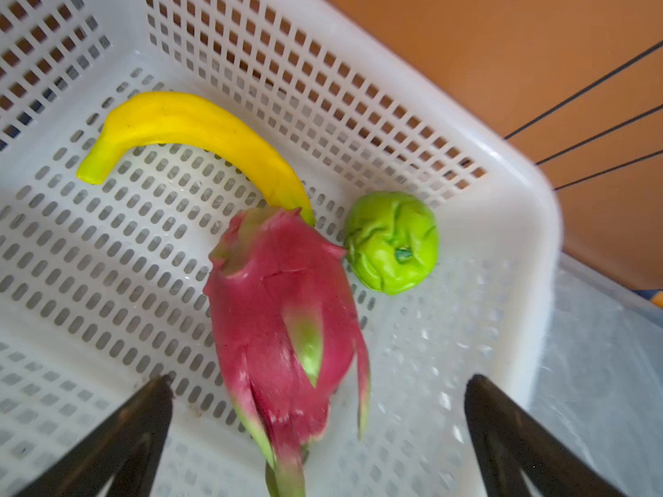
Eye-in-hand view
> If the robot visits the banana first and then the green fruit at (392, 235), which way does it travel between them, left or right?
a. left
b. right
b
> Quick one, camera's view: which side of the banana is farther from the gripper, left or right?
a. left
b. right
a
